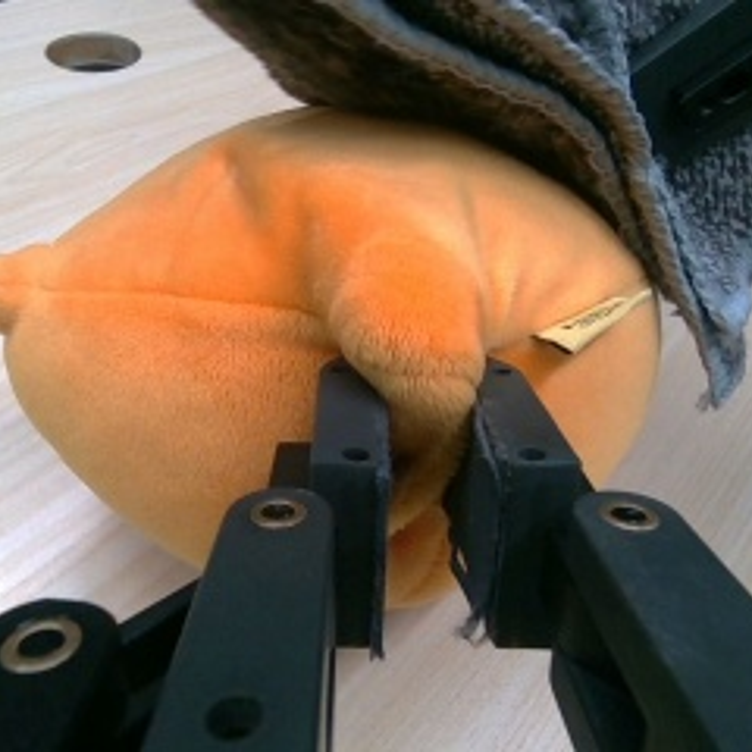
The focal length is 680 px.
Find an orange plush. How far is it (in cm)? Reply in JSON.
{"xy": [336, 233], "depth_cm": 11.3}
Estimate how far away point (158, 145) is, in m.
0.320
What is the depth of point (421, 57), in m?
0.116
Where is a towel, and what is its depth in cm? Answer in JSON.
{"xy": [502, 70], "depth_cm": 11.5}
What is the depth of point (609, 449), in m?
0.130
